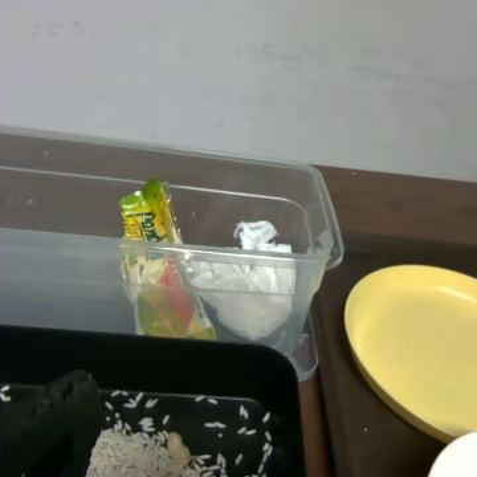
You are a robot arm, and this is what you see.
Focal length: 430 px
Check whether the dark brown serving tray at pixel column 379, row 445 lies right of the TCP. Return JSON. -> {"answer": true}
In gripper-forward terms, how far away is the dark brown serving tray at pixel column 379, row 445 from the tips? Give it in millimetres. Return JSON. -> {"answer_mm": 110}
